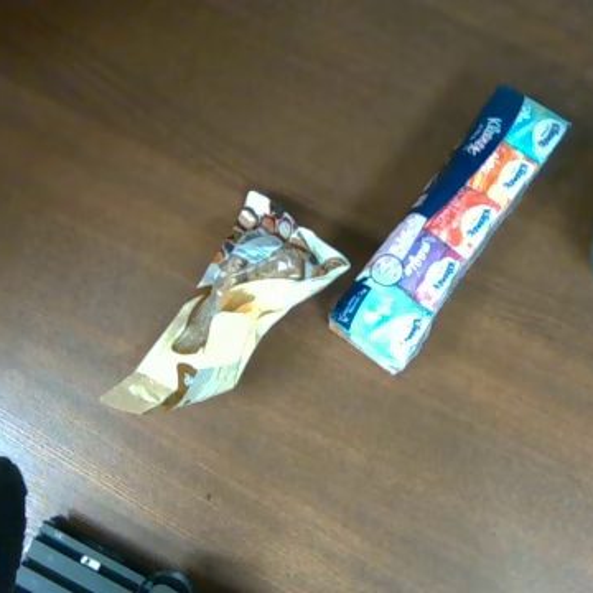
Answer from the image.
**Question:** Is the list [the gold snack wrapper, the colourful tissue pack] already sorted by image x from smallest to largest, with x growing rightward?
**Answer:** yes

**Question:** Splitting the image with a vertical line between the gold snack wrapper and the colourful tissue pack, is the colourful tissue pack in the left or right part?
**Answer:** right

